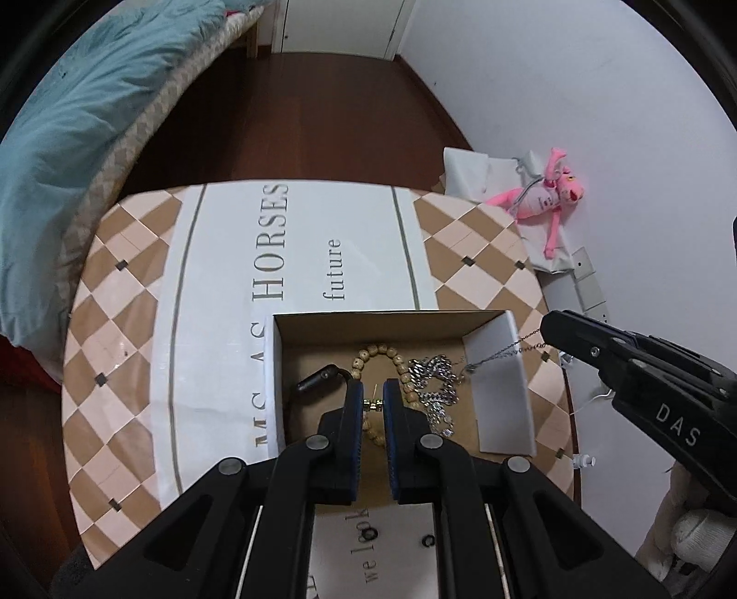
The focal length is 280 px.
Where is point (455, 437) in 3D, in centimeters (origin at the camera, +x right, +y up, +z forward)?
(7.7, -11.1, 22.9)

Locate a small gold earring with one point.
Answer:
(372, 406)

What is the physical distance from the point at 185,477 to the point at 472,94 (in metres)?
1.51

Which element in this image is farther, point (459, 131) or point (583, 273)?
point (459, 131)

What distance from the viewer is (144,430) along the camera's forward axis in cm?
16.6

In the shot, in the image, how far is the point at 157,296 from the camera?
21.0 centimetres

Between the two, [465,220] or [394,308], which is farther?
[465,220]

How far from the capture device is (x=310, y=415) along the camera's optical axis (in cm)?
20.9

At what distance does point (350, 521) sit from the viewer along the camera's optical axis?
0.605 ft

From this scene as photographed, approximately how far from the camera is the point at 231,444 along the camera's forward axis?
18.6 centimetres

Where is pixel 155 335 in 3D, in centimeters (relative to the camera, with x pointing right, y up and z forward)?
(-19.2, -2.0, 19.8)

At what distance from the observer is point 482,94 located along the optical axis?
0.88 meters

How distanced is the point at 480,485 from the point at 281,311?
208mm

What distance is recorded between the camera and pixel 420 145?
3.609 feet

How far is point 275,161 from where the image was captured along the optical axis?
872 mm

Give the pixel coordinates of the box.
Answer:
[502, 401]

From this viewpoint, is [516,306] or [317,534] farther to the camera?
[516,306]

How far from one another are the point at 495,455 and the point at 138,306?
36.2cm

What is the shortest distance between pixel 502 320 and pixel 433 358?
0.236 feet

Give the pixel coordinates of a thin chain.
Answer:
(502, 354)
